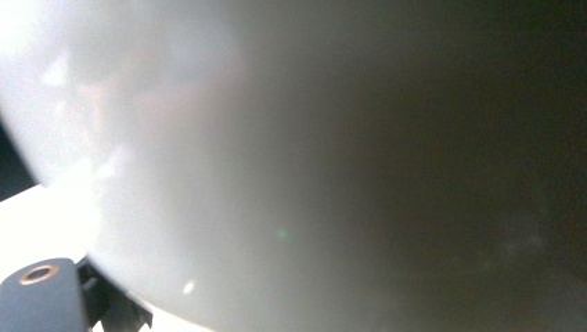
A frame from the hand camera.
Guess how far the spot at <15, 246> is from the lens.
38.8 centimeters
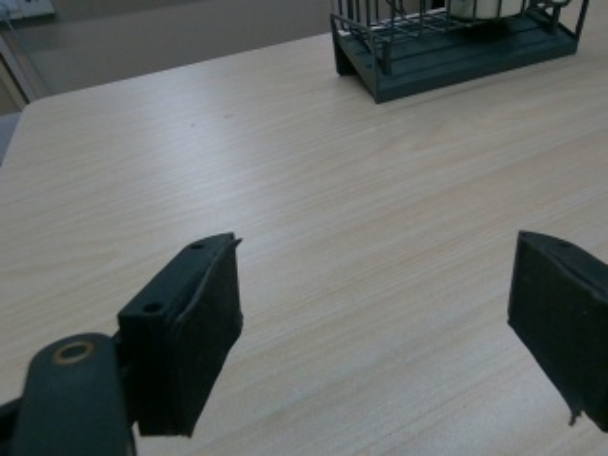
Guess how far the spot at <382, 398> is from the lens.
16.3 centimeters
